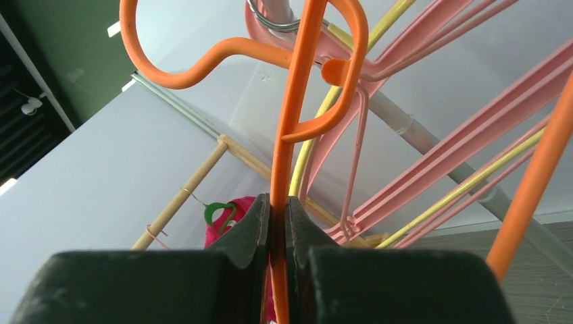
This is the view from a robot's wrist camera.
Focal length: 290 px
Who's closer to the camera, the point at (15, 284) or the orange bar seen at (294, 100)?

Looks like the orange bar seen at (294, 100).

